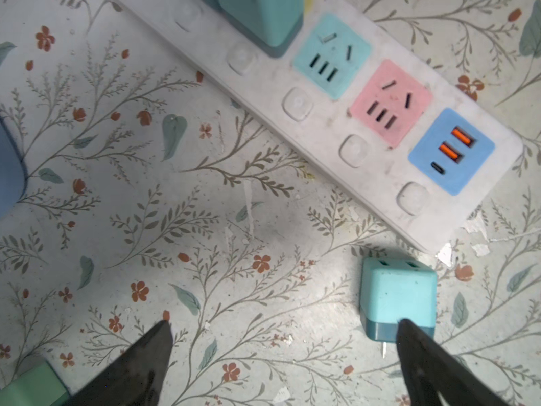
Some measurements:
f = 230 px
With respect to the pale blue cube socket at (399, 282), what is the relative position of the light blue square socket block at (324, 52) along the camera's left/right, up/down and forward/back axes?
Answer: left 0.047 metres / up 0.127 metres / back 0.009 metres
Estimate the width of the light blue square socket block at (324, 52): is it above 0.05 metres? (yes/no)
Answer: no
